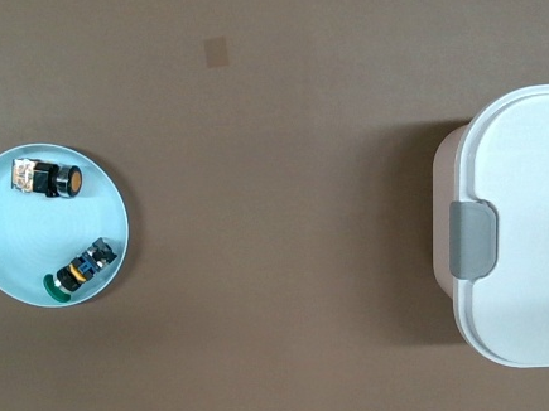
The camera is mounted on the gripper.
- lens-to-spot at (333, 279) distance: 22.3 inches
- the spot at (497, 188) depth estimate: 15.9 inches
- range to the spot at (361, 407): 23.0 inches
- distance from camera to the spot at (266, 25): 21.1 inches
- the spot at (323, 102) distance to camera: 21.5 inches
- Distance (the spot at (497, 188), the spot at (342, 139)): 7.5 inches
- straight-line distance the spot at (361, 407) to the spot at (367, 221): 9.0 inches
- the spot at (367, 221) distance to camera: 22.1 inches
